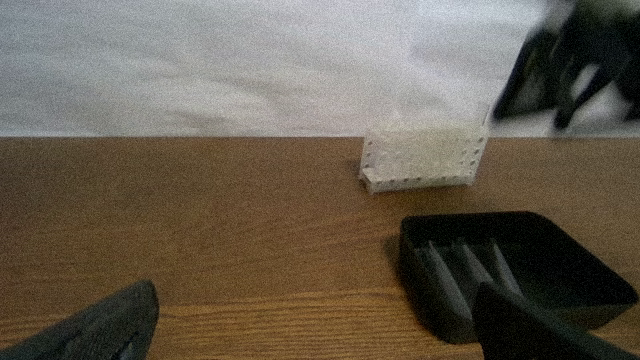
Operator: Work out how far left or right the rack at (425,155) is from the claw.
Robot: Around 15.2 centimeters right.
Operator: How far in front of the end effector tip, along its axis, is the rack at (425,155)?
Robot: 37.3 centimeters more.
